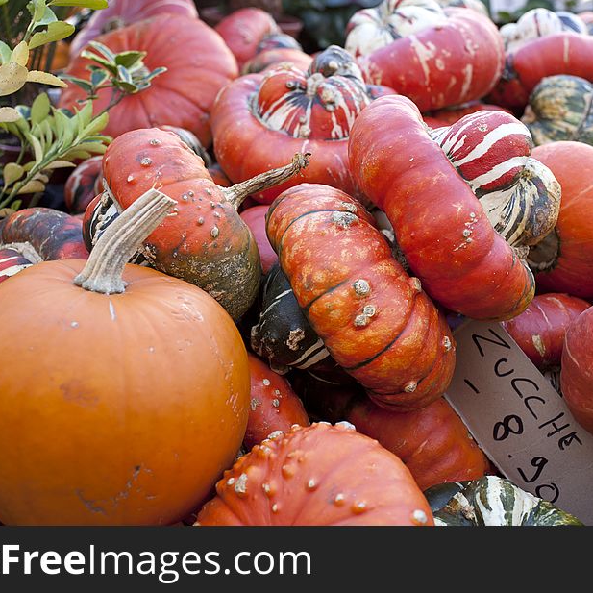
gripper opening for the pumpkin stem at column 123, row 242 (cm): 3
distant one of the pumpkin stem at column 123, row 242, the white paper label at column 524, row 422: white paper label
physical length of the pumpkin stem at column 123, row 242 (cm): 8
